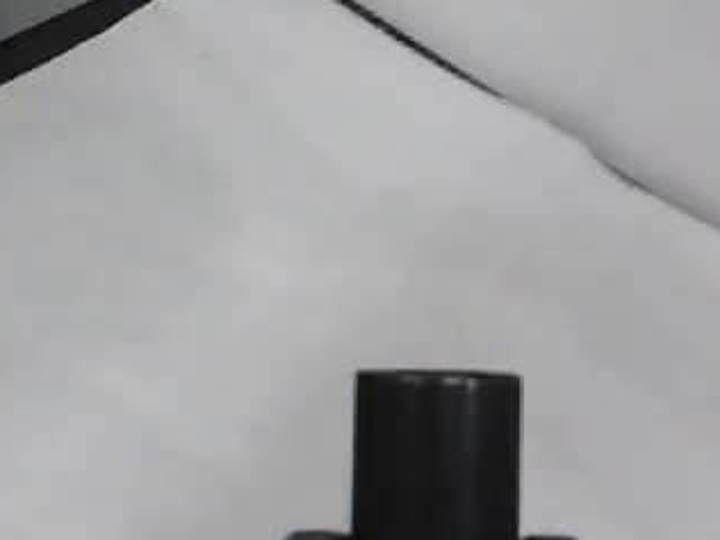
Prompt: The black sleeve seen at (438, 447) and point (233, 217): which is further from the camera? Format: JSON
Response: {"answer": "point (233, 217)"}

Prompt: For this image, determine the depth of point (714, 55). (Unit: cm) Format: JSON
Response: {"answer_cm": 68.4}

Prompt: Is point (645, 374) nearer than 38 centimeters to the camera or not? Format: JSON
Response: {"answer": false}

